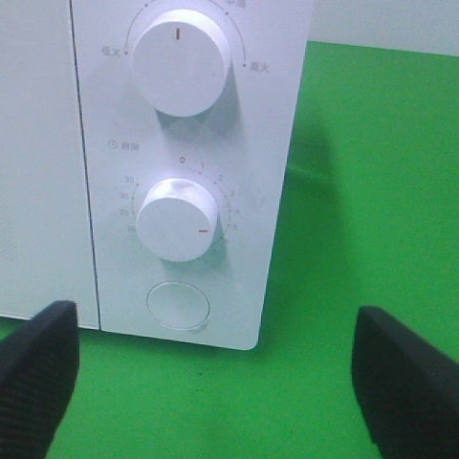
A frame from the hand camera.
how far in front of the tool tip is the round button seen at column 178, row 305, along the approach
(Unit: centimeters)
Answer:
Estimated 12.5cm.
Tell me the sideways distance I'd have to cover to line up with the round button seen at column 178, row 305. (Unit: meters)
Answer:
I'd say 0.021m left.
